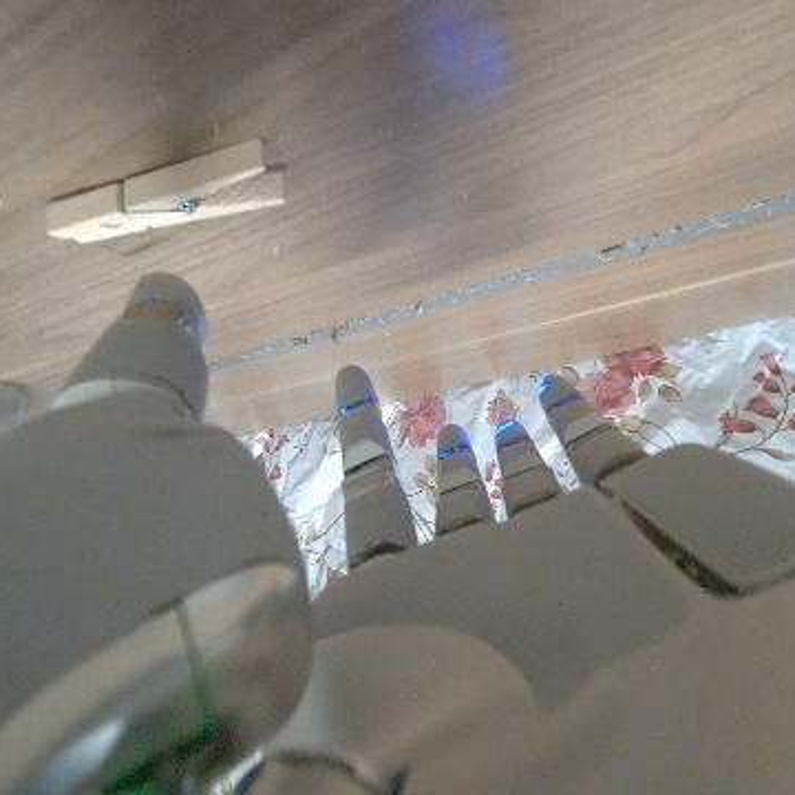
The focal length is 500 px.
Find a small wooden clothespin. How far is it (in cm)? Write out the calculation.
Pixel: (215, 186)
Edge pixels: (46, 216), (276, 170)
Apparent size = √((276 - 46)² + (216 - 170)²) = 235 px
Real size ≈ 7.7 cm
Distance = focal length · real size / apparent size = 500 · 7.7 / 235 = 16.4 cm
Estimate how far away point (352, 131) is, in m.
0.148
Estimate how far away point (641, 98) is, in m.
0.153
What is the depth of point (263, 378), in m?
0.398
